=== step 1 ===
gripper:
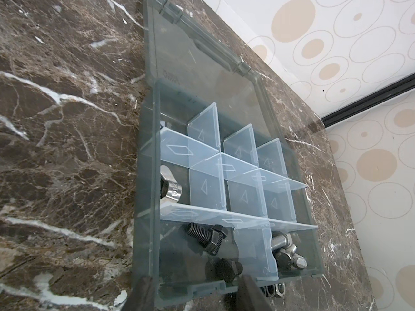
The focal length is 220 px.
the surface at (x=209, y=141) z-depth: 0.257 m
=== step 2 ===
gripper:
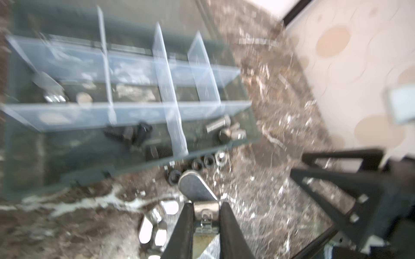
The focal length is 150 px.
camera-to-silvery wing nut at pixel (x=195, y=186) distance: 0.091 m
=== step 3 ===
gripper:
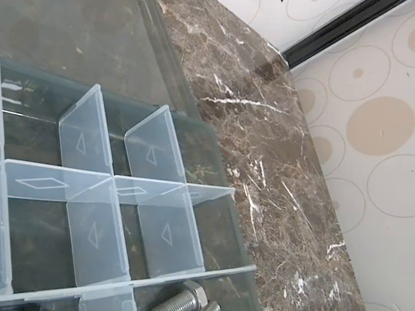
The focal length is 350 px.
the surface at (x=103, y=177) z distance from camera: 0.210 m
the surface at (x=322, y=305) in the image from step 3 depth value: 0.521 m
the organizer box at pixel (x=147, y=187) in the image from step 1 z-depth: 0.188 m
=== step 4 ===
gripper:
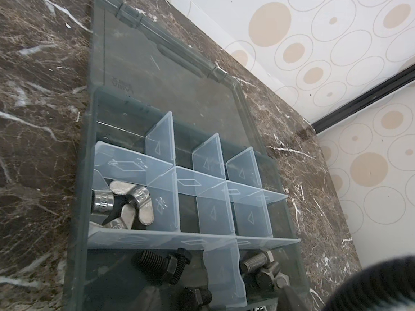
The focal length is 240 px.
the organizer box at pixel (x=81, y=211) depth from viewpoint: 0.178 m
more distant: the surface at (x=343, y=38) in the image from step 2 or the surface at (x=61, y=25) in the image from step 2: The surface at (x=343, y=38) in the image from step 2
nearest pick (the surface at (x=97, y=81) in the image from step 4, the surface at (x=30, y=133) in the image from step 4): The surface at (x=30, y=133) in the image from step 4
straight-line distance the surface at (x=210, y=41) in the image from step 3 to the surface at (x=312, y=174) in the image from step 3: 0.285 m
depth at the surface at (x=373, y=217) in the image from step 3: 0.735 m
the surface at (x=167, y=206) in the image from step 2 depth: 0.196 m
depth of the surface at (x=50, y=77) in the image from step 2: 0.178 m
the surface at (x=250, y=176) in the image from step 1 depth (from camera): 0.291 m
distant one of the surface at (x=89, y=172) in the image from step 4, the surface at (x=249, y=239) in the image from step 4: The surface at (x=249, y=239) in the image from step 4
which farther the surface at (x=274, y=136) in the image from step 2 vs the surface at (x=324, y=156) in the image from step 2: The surface at (x=274, y=136) in the image from step 2
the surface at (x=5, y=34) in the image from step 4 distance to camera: 0.246 m
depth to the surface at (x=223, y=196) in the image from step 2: 0.244 m
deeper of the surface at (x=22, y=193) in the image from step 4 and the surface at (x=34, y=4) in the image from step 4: The surface at (x=34, y=4) in the image from step 4
